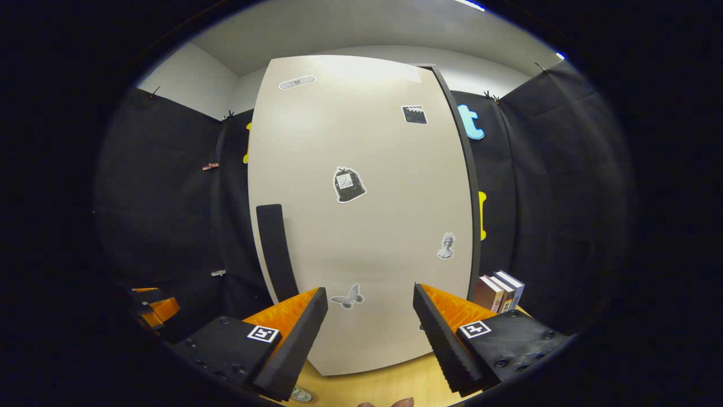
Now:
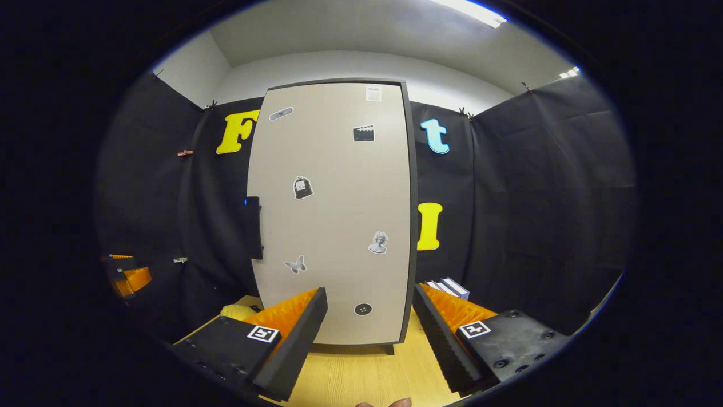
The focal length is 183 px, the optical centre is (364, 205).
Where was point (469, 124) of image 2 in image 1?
[497, 107]
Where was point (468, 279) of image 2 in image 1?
[515, 270]
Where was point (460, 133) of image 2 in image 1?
[490, 116]
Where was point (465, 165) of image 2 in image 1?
[502, 149]
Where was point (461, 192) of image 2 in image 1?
[502, 178]
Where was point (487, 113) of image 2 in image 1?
[512, 94]
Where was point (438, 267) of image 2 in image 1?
[486, 260]
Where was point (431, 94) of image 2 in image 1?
[453, 81]
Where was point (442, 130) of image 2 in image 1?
[473, 115]
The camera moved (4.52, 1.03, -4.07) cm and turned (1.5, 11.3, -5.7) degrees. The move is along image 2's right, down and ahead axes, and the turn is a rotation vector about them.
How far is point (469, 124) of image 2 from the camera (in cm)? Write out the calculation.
Same point in image 1: (497, 107)
Lens distortion: too large to triangulate
Estimated depth ~ 126.1 cm
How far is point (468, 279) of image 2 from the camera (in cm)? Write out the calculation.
Same point in image 1: (515, 270)
Lens distortion: too large to triangulate
Estimated depth ~ 114.2 cm
